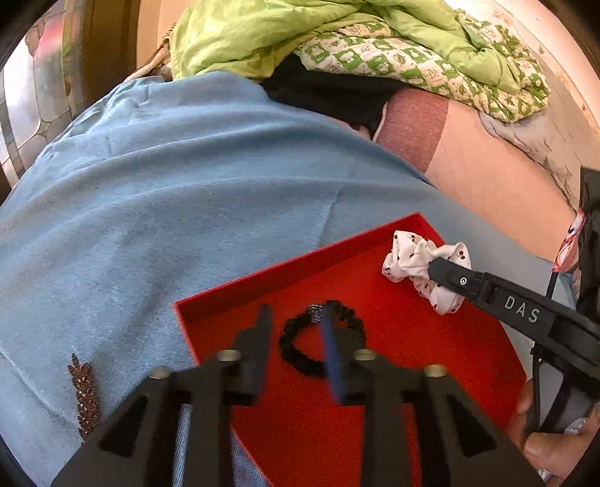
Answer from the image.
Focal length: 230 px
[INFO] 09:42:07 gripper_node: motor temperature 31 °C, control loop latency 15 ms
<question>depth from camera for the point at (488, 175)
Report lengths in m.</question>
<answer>From where the picture was taken, the point at (488, 175) is about 0.346 m away.</answer>
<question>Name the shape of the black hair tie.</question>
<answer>A round loop</answer>
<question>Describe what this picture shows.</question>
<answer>A black gripper reaches over a red tray holding a white spotted scrunchie and a black hair tie, on a blue cloth with bedding behind it and a sparkly brown hair clip to the left, while a hand holds another black gripper device at the right.</answer>
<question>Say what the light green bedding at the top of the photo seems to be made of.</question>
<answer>It seems to be made of soft fabric.</answer>
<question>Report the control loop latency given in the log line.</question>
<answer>The control loop latency is 15 ms.</answer>
